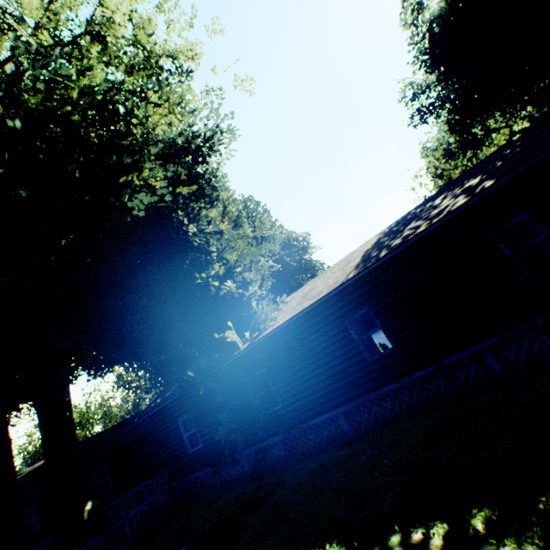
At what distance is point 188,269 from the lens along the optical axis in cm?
1159

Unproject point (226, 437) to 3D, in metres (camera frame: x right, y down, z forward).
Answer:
(-2.05, 6.87, 11.60)

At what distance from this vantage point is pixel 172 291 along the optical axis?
1270 cm

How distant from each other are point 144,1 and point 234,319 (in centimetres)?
1708

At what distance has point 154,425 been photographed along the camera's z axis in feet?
48.0

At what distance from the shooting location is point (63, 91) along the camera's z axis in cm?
682

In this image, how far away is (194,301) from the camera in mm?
12344

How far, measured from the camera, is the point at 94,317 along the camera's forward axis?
1079 centimetres

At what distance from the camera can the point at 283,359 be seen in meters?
10.7

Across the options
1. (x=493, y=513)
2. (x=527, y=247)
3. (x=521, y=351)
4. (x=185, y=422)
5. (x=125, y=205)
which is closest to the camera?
(x=493, y=513)

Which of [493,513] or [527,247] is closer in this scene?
[493,513]

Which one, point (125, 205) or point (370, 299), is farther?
point (125, 205)

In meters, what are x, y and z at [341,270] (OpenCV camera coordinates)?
(2.72, -0.19, 11.24)

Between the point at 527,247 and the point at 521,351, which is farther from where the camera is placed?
the point at 521,351

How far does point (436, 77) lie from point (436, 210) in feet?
90.3

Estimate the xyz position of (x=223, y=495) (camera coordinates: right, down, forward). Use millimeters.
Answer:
(-2152, 9124, 11383)

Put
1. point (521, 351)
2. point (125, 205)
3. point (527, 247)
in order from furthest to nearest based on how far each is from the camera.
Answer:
point (125, 205)
point (521, 351)
point (527, 247)

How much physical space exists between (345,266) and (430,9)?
26952 mm

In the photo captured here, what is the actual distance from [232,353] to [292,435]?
3.92 metres

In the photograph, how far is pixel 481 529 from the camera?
12.1ft

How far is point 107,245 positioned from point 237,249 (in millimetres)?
6193

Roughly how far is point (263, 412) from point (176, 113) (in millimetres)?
12274

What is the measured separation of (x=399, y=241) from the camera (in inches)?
324
